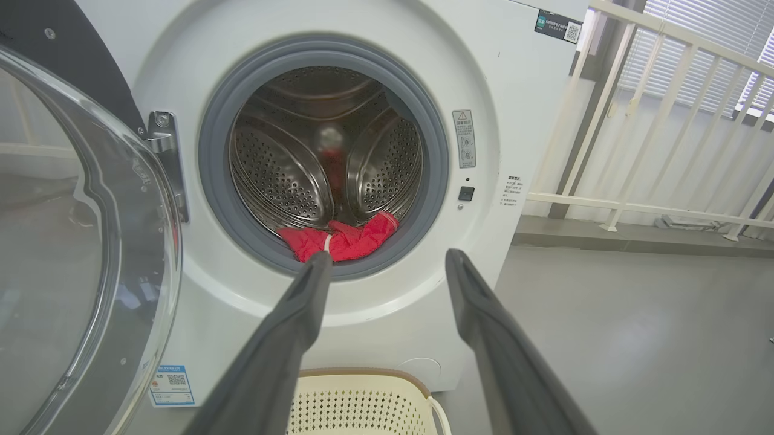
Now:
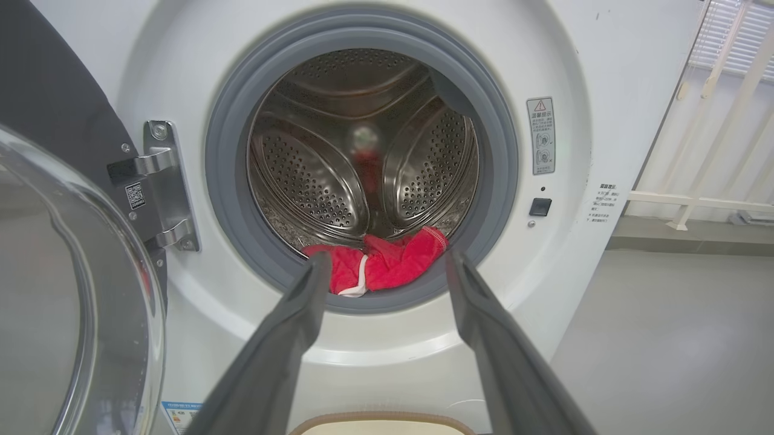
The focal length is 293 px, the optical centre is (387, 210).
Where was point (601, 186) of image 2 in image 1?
[509, 177]
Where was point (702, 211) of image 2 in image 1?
[632, 215]
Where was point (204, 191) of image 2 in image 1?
[196, 172]
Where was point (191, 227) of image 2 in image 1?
[183, 201]
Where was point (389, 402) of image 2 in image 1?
[347, 361]
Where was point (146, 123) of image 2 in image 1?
[152, 113]
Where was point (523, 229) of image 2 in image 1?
[454, 211]
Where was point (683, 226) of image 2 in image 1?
[613, 227]
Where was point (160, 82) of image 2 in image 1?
[166, 82]
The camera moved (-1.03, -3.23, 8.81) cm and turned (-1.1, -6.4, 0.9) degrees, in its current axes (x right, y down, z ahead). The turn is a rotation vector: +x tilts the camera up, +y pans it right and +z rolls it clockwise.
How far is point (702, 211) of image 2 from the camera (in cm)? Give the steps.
In image 1: (632, 215)
Lens distortion: too large to triangulate
Depth by eye: about 141.0 cm
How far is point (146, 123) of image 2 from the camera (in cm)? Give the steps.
In image 1: (152, 113)
Lens distortion: too large to triangulate
Depth by eye: about 26.0 cm
